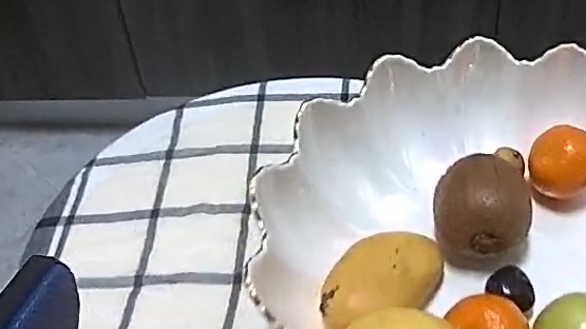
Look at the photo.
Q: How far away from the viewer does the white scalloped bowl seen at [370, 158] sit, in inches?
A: 15.8
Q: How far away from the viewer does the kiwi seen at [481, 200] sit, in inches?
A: 13.3
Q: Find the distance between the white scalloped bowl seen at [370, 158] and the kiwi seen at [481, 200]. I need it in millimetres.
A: 87
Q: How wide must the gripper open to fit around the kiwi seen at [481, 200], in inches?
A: 2.1
